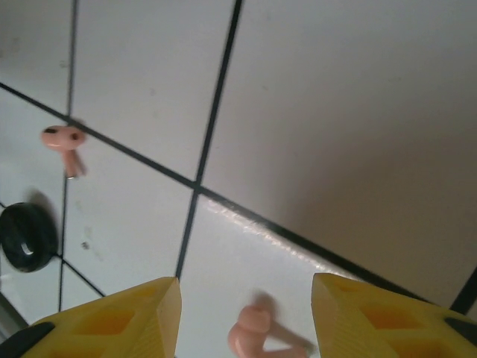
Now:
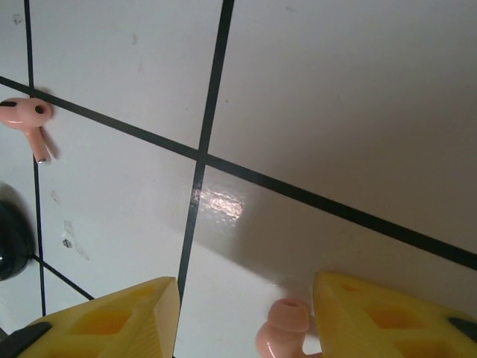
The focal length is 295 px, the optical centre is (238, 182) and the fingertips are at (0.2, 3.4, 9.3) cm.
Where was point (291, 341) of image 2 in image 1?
[255, 340]
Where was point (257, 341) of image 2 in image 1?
[229, 338]
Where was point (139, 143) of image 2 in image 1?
[149, 170]
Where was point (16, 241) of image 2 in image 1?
[43, 240]
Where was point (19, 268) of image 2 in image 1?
[43, 263]
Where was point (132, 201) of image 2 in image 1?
[141, 216]
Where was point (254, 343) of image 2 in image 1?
[226, 340]
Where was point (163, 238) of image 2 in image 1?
[163, 248]
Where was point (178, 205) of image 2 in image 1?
[176, 223]
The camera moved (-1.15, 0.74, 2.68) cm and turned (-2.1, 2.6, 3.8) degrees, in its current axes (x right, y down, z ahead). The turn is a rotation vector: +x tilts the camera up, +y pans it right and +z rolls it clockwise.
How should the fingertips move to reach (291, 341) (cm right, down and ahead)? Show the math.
Same point in image 1: (255, 340)
Lens distortion: small
Corrected for the turn = (255, 340) rotated by (2.1, -2.6, -3.8) degrees = (251, 325)
Shift in x = 251 − 291 = -40 px
Pixels from centre = 251 − 238 = 13 px
Depth = (focal length × move right − pixels from centre × move ahead) ÷ shift = (295 × (-1.15) − 13 × 2.68) ÷ (-40) = (-339.25 − 34.84) ÷ (-40) = -374.09 ÷ (-40) = 9.4 cm
Right of the camera = (x − centre x) × depth ÷ focal length = (291 − 238) × 9.4 ÷ 295 = 1.7 cm
Down from the camera = (y − centre y) × depth ÷ focal length = (341 − 182) × 9.4 ÷ 295 = 5.1 cm
From the fingertips = (right, down, depth) − fingertips = (1.7, 5.1, 9.4) − (0.2, 3.4, 9.3) = (1.5, 1.7, 0.1) cm
Between the fingers? maybe
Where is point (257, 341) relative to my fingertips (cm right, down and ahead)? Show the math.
Same point in image 1: (229, 338)
Lens distortion: small
Corrected for the turn = (229, 338) rotated by (2.1, -2.6, -3.8) degrees = (226, 325)
Shift in x = 226 − 257 = -31 px
Pixels from centre = 226 − 238 = -12 px
Depth = (focal length × move right − pixels from centre × move ahead) ÷ shift = (295 × (-1.15) − (-12) × 2.68) ÷ (-31) = (-339.25 − (-32.16)) ÷ (-31) = -307.09 ÷ (-31) = 9.9 cm
Right of the camera = (x − centre x) × depth ÷ focal length = (257 − 238) × 9.9 ÷ 295 = 0.6 cm
Down from the camera = (y − centre y) × depth ÷ focal length = (341 − 182) × 9.9 ÷ 295 = 5.3 cm
From the fingertips = (right, down, depth) − fingertips = (0.6, 5.3, 9.9) − (0.2, 3.4, 9.3) = (0.4, 1.9, 0.6) cm
Between the fingers? no
